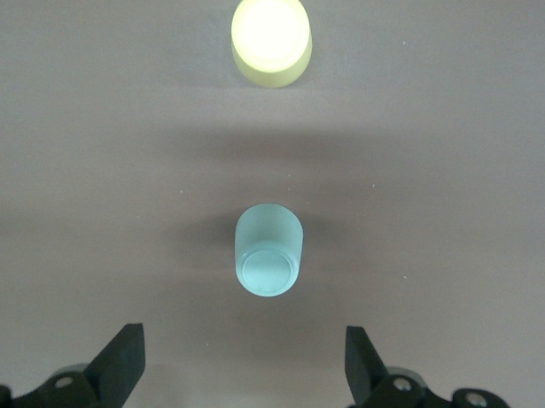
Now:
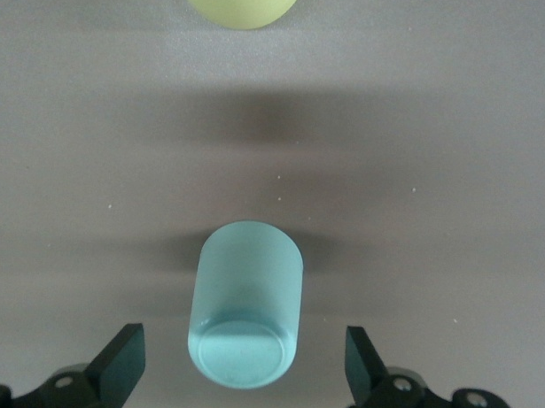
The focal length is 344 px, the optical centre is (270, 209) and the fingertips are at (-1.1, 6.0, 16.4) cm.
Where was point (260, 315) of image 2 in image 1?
[278, 247]
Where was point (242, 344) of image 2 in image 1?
[267, 267]
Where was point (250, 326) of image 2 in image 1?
[272, 254]
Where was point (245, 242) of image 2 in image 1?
[268, 214]
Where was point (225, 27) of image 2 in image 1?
[261, 86]
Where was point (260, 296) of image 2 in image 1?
[277, 239]
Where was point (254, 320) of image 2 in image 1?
[274, 249]
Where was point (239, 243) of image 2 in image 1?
[264, 215]
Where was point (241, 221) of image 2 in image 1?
[265, 203]
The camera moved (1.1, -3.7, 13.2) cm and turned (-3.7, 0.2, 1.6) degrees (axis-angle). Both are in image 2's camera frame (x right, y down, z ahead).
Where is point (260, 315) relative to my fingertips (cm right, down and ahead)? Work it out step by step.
In image 1: (278, 247)
Lens distortion: small
Corrected for the turn = (278, 247) rotated by (3.7, -0.2, -1.6) degrees = (278, 224)
Disparity in y = 224 - 315 = -91 px
Pixels from centre = 224 - 209 = 15 px
Depth = (focal length * move down - pixels from centre * move ahead) / disparity = (344 * (-3.7) - 15 * 13.2) / (-91) = (-1272.8 - 198) / (-91) = -1470.8 / (-91) = 16.2 cm
Right of the camera = (x - centre x) * depth / focal length = (260 - 270) * 16.2 / 344 = -0.5 cm
Down from the camera = (y - centre y) * depth / focal length = (315 - 209) * 16.2 / 344 = 5.0 cm
Offset = (right, down, depth) - fingertips = (-0.5, 5.0, 16.2) - (-1.1, 6.0, 16.4) = (0.6, -1.0, -0.2) cm
Would the fingertips close on that exact spot? yes
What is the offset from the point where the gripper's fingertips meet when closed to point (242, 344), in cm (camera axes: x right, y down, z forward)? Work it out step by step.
In image 1: (267, 267)
Lens distortion: small
Corrected for the turn = (267, 267) rotated by (3.7, -0.2, -1.6) degrees = (267, 244)
Disparity in y = 244 - 344 = -100 px
Pixels from centre = 244 - 209 = 35 px
Depth = (focal length * move down - pixels from centre * move ahead) / disparity = (344 * (-3.7) - 35 * 13.2) / (-100) = (-1272.8 - 462) / (-100) = -1734.8 / (-100) = 17.3 cm
Right of the camera = (x - centre x) * depth / focal length = (242 - 270) * 17.3 / 344 = -1.4 cm
Down from the camera = (y - centre y) * depth / focal length = (344 - 209) * 17.3 / 344 = 6.8 cm
Offset = (right, down, depth) - fingertips = (-1.4, 6.8, 17.3) - (-1.1, 6.0, 16.4) = (-0.3, 0.8, 0.9) cm
Would the fingertips close on that exact spot? maybe
